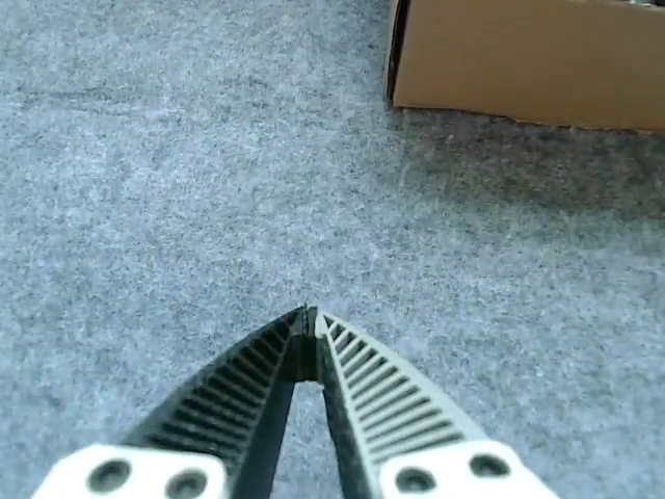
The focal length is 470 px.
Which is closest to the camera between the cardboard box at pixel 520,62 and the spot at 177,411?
The spot at 177,411, I think.
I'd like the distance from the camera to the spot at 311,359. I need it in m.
The depth is 0.121 metres.
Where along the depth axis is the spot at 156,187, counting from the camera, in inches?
About 6.9 inches.
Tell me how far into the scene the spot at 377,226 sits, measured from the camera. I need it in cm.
Roughly 17.0 centimetres from the viewpoint.
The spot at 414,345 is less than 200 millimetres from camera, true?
yes
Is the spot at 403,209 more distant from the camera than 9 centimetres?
yes
